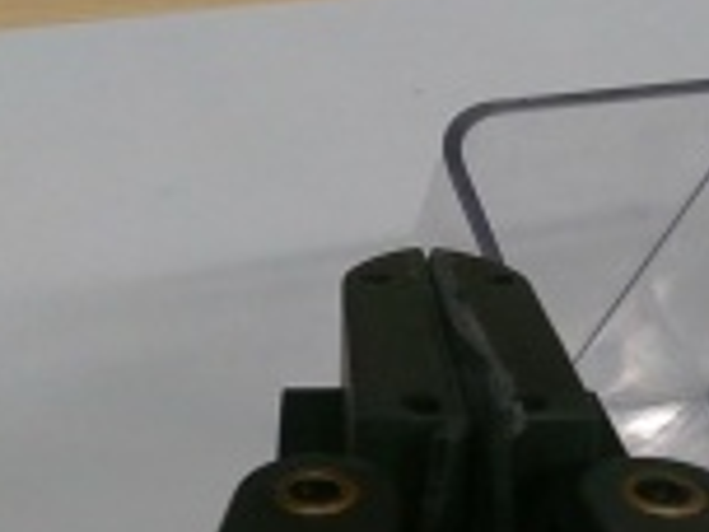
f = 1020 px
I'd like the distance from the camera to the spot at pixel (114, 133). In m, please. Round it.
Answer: I'd estimate 0.23m.
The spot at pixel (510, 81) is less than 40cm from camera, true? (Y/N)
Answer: Y
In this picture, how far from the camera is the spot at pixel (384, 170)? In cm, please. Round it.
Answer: It's 24cm away.
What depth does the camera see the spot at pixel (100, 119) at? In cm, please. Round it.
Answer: 24cm from the camera.
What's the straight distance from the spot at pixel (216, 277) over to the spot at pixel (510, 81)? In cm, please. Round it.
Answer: Around 9cm, point to point.
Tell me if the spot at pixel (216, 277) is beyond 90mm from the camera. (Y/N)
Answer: Y
